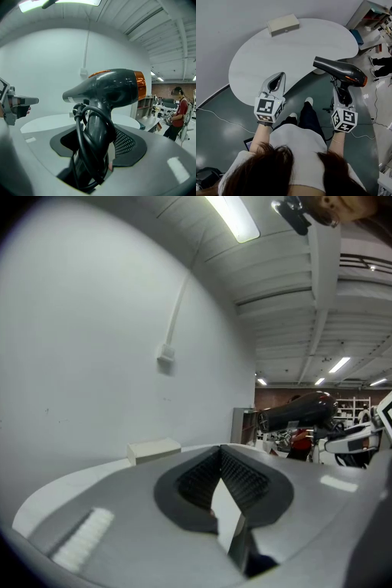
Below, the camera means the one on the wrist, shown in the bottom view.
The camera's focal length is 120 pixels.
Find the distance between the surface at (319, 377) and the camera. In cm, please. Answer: 299.2
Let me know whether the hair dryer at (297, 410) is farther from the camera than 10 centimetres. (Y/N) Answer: Y.
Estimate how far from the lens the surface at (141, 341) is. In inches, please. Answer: 22.3
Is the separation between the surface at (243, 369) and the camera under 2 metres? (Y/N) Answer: Y.
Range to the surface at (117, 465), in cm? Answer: 43.0
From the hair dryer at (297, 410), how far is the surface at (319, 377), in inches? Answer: 214.1
